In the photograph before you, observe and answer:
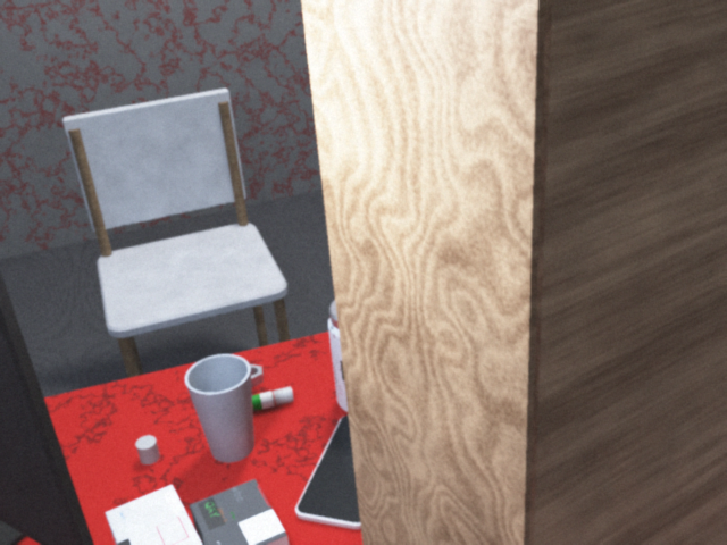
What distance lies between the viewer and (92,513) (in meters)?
0.870

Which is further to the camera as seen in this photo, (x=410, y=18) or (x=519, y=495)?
(x=519, y=495)

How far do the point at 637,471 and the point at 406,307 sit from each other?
176mm

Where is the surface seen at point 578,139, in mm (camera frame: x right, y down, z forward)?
(95, -59, 371)

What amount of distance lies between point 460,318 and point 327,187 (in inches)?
5.66

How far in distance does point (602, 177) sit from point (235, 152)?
76.36 inches

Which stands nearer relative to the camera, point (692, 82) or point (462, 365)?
point (692, 82)

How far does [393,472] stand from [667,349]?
0.230m

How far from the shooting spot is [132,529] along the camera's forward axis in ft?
2.467

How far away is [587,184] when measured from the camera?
1.266 ft

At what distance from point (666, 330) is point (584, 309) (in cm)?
7.8

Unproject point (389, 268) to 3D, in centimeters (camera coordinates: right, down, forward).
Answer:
(1.6, -0.2, 51.6)

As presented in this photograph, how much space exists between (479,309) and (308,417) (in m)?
0.569

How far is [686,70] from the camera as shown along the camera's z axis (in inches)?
15.44

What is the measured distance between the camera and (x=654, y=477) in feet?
1.749

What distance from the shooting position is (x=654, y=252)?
43.6 centimetres

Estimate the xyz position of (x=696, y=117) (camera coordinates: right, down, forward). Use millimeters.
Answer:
(163, -76, 410)

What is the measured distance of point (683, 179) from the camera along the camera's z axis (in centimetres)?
42.4

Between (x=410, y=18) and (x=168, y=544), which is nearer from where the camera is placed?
(x=410, y=18)

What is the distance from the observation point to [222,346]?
8.740ft

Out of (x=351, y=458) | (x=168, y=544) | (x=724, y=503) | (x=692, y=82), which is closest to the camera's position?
(x=692, y=82)

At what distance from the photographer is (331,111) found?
1.682 ft

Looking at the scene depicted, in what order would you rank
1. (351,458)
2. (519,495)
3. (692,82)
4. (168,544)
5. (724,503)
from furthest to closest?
1. (351,458)
2. (168,544)
3. (724,503)
4. (519,495)
5. (692,82)
